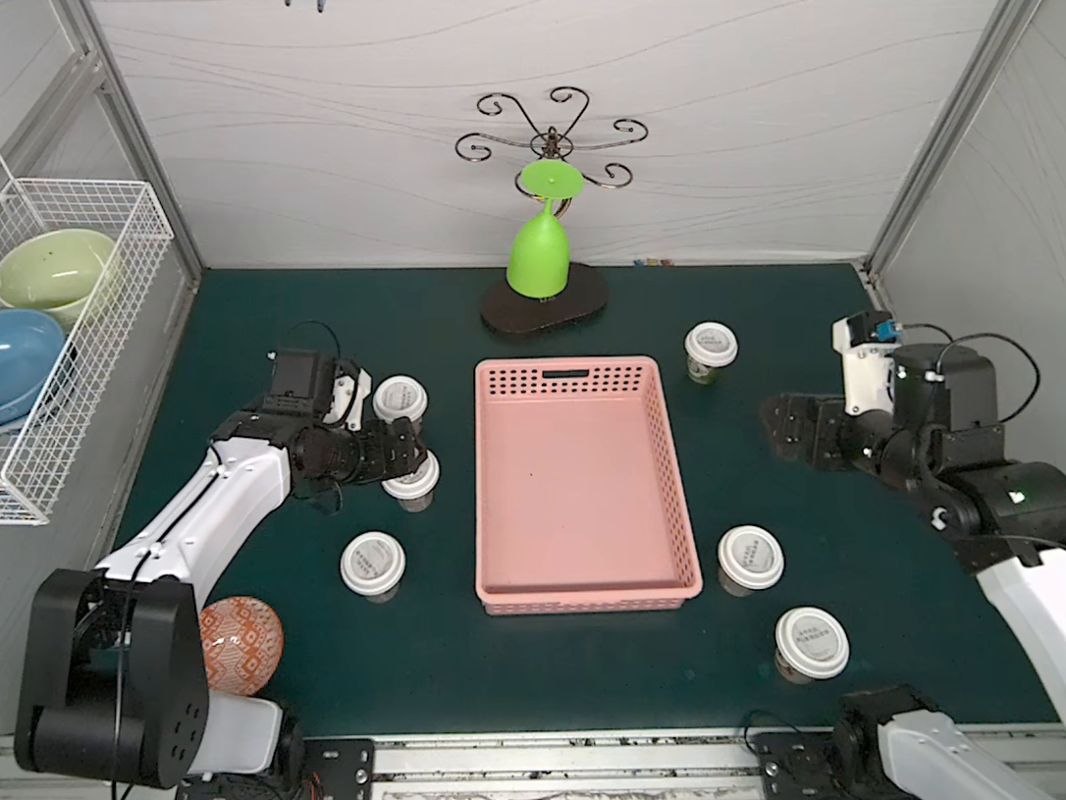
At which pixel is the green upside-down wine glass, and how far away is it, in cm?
(538, 252), 92.4 cm
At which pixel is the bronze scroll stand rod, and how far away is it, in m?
(559, 150), 0.939 m
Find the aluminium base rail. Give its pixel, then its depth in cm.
(413, 775), 76.3 cm
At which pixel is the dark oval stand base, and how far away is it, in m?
(506, 312), 1.170 m
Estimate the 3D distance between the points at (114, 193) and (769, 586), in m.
0.851
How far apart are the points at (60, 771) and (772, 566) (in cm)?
69.5
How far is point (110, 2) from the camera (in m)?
0.918
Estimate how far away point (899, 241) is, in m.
1.208
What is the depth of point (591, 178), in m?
0.877
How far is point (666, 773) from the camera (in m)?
0.765
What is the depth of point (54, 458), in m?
0.621
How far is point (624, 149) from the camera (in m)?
0.940
